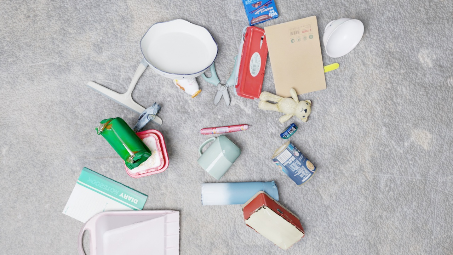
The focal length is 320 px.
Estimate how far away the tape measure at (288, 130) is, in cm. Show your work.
Edges: (281, 138), (296, 125)
Physical size across the line of sight ≈ 5.5 cm
Apparent size = sqrt((296 - 281)^2 + (138 - 125)^2) = 20 px
Distance from the camera = focal length * physical size / apparent size = 320 * 5.5 / 20 = 88.0 cm
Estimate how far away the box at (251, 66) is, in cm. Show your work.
Edges: (256, 26), (245, 98)
Physical size across the line of sight ≈ 20.4 cm
Apparent size = sqrt((256 - 245)^2 + (98 - 26)^2) = 73 px
Distance from the camera = focal length * physical size / apparent size = 320 * 20.4 / 73 = 89.4 cm
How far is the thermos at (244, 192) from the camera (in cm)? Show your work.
Edges: (201, 194), (278, 192)
Physical size across the line of sight ≈ 22.0 cm
Apparent size = sqrt((278 - 201)^2 + (194 - 192)^2) = 77 px
Distance from the camera = focal length * physical size / apparent size = 320 * 22.0 / 77 = 91.4 cm
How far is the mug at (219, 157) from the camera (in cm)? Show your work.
Edges: (229, 139), (204, 169)
Physical size across the line of sight ≈ 11.2 cm
Apparent size = sqrt((229 - 204)^2 + (169 - 139)^2) = 39 px
Distance from the camera = focal length * physical size / apparent size = 320 * 11.2 / 39 = 91.9 cm
